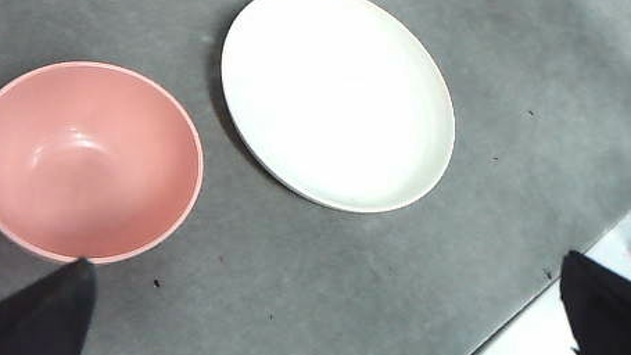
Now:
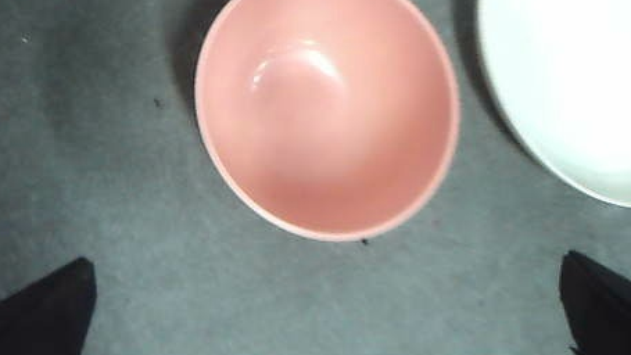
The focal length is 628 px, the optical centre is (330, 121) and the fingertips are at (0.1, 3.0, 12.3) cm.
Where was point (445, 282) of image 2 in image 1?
[237, 305]
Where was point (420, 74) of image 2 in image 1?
[173, 137]
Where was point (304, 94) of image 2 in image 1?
[78, 169]
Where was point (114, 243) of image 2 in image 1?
out of view
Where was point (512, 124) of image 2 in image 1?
[272, 170]
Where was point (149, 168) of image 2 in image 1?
out of view
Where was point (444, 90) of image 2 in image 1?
[192, 144]
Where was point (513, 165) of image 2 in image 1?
[282, 202]
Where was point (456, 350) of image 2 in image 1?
out of view
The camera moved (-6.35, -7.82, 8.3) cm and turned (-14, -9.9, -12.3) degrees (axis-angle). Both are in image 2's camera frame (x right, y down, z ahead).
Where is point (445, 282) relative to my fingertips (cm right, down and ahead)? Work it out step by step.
In image 1: (237, 305)
Lens distortion: small
Without the rotation = (237, 305) rotated by (14, 9.9, 12.3) degrees = (328, 135)
Disparity in y = 135 - 282 = -147 px
Pixels from centre = 135 - 121 = 14 px
Depth = (focal length * move down - pixels from centre * move ahead) / disparity = (628 * (-7.82) - 14 * 8.3) / (-147) = (-4910.96 - 116.2) / (-147) = -5027.16 / (-147) = 34.2 cm
Right of the camera = (x - centre x) * depth / focal length = (445 - 330) * 34.2 / 628 = 6.3 cm
Down from the camera = (y - centre y) * depth / focal length = (282 - 121) * 34.2 / 628 = 8.8 cm
From the fingertips = (right, down, depth) - fingertips = (6.3, 8.8, 34.2) - (0.1, 3.0, 12.3) = (6.2, 5.8, 21.9) cm
Between the fingers? no
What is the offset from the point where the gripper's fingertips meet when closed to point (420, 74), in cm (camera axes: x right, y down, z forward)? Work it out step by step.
In image 1: (173, 137)
Lens distortion: small
Without the rotation = (173, 137) rotated by (14, 9.9, 12.3) degrees = (298, -39)
Disparity in x = 298 - 420 = -122 px
Pixels from centre = 298 - 330 = -32 px
Depth = (focal length * move right - pixels from centre * move ahead) / disparity = (628 * (-6.35) - (-32) * 8.3) / (-122) = (-3987.8 - (-265.6)) / (-122) = -3722.2 / (-122) = 30.5 cm
Right of the camera = (x - centre x) * depth / focal length = (420 - 330) * 30.5 / 628 = 4.4 cm
Down from the camera = (y - centre y) * depth / focal length = (74 - 121) * 30.5 / 628 = -2.3 cm
From the fingertips = (right, down, depth) - fingertips = (4.4, -2.3, 30.5) - (0.1, 3.0, 12.3) = (4.3, -5.3, 18.2) cm
Between the fingers? no
